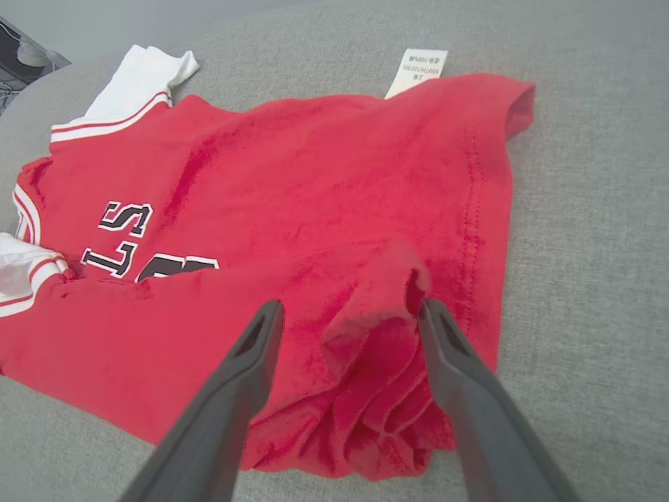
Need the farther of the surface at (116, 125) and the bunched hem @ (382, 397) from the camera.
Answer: the surface at (116, 125)
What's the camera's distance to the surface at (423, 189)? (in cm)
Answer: 15.5 centimeters
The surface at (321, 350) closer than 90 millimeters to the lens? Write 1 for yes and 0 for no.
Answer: 0
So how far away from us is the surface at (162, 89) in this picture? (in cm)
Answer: 28.8 centimeters
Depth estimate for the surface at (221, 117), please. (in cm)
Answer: 23.2 centimeters
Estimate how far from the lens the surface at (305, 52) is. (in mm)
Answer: 247 millimeters
